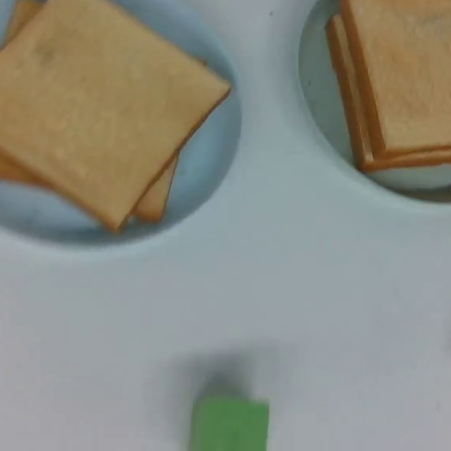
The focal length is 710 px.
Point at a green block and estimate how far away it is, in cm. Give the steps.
Position in the image: (228, 418)
Edges: (192, 423), (267, 423)
Apparent size = 267 - 192 = 75 px
Physical size ~ 3.9 cm
Distance = focal length * physical size / apparent size = 710 * 3.9 / 75 = 36.9 cm
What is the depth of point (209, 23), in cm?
49.3
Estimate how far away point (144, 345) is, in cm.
40.3
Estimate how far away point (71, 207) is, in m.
0.409
